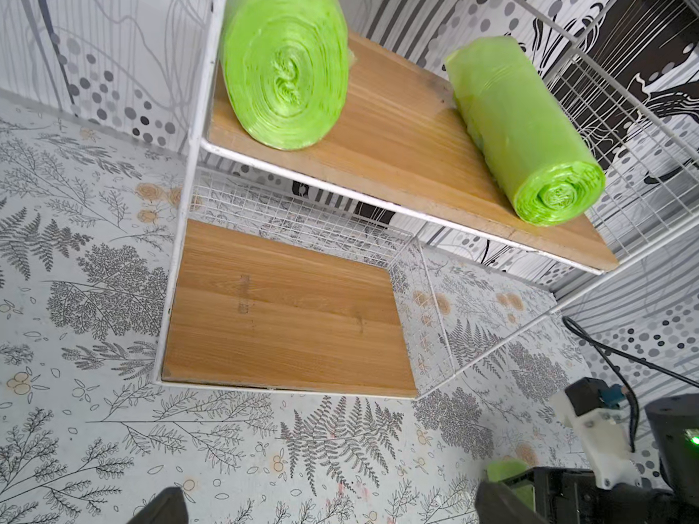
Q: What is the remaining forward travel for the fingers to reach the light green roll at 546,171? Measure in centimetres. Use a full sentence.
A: The light green roll at 546,171 lies ahead of the gripper tips, along the gripper axis, by 13.8 cm.
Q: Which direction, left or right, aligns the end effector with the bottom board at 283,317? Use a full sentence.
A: To bring the tool in line with the bottom board at 283,317, nudge it left.
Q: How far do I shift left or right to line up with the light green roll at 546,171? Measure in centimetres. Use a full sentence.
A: The left/right displacement of the light green roll at 546,171 relative to the tool tip is 12.1 cm to the right.
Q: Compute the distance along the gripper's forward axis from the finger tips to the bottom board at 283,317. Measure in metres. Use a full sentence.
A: Along the gripper's pointing direction, the bottom board at 283,317 lies ahead of the fingertips by 0.283 m.
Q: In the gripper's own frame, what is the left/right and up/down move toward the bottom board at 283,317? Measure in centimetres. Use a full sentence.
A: The sideways and vertical offset from the gripper's axis to the bottom board at 283,317 is 5.1 cm to the left and 10.1 cm down.
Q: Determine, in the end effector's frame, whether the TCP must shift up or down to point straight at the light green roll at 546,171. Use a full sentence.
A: In the gripper's frame, the vertical direction toward the light green roll at 546,171 is up.
